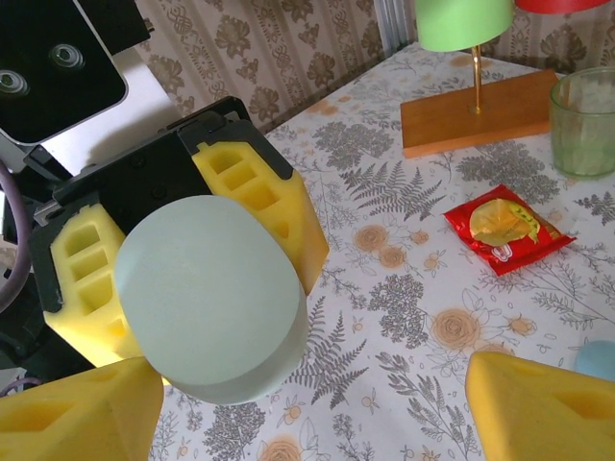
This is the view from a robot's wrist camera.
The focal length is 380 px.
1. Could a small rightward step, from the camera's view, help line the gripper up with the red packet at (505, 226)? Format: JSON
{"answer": "yes"}
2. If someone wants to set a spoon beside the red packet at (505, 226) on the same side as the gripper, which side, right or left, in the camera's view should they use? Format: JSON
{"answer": "left"}
